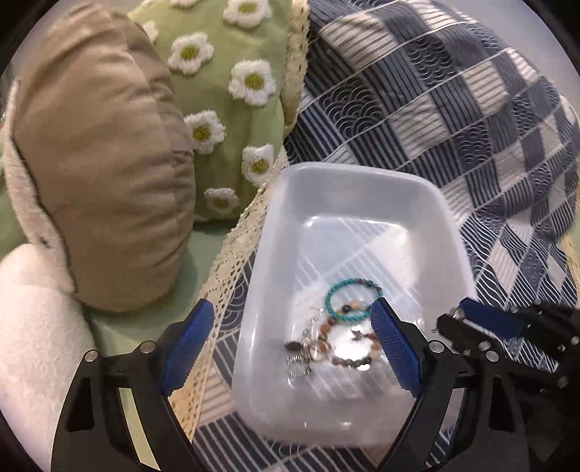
How far does the spot at 407,228 lie from the point of view of this shot?
a: 187 mm b: 124 mm c: 282 mm
c
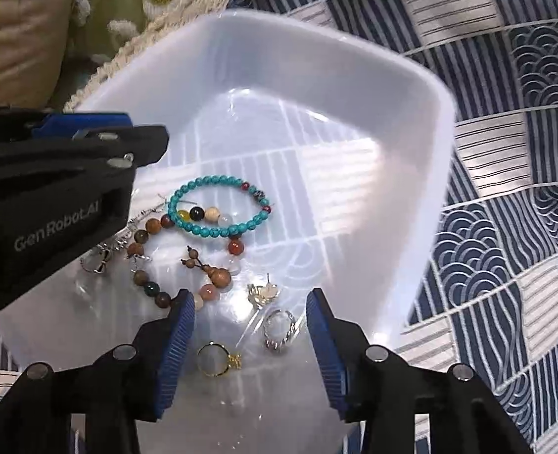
How far does the spot at 322,104 lie from the point of view of this shot?
a: 239 mm b: 138 mm
a
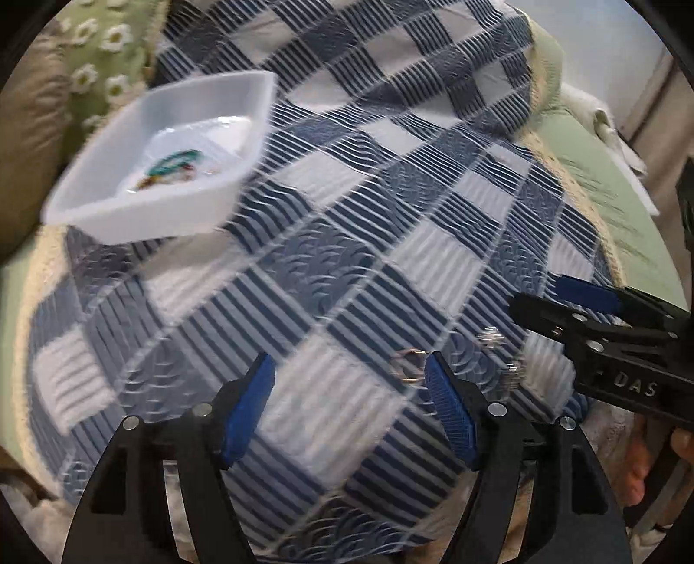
How far does the spot at 456,372 lie from the point of view of this shot?
a: 284 mm b: 176 mm
b
